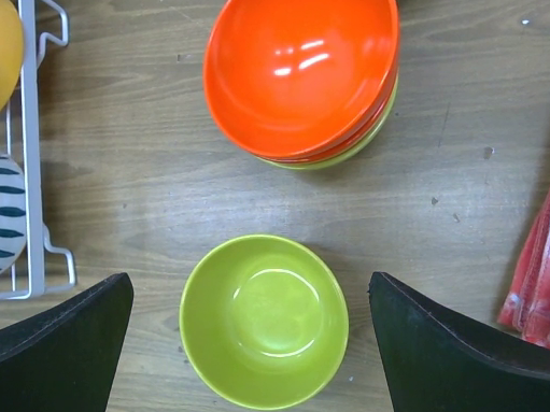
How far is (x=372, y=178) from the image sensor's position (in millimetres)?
308

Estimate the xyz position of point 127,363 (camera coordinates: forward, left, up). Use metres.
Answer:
(0.346, 0.124, -0.133)

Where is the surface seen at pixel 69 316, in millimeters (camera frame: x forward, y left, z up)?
(102, 51, -27)

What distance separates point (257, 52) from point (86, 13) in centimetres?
22.6

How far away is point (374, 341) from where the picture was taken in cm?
29.7

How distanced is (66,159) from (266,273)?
0.710 feet

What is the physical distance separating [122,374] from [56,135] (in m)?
0.22

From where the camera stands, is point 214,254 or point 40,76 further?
point 40,76

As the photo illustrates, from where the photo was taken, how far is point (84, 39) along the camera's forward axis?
1.270ft

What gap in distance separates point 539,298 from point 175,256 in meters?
0.26

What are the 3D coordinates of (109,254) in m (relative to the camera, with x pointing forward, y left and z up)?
(0.360, 0.143, -0.042)

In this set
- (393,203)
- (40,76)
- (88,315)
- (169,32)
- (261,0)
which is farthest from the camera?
(40,76)

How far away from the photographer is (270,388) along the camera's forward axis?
27.7cm

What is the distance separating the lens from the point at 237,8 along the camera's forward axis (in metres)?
0.25

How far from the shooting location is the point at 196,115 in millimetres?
350

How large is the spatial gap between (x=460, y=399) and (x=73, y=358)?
8.9 cm

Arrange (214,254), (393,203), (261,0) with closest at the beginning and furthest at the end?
(261,0), (214,254), (393,203)

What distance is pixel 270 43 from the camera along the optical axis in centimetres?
25.4

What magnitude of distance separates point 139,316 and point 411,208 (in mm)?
234

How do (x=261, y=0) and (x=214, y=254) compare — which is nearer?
(x=261, y=0)

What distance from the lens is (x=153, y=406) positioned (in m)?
0.34

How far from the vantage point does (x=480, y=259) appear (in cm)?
28.5
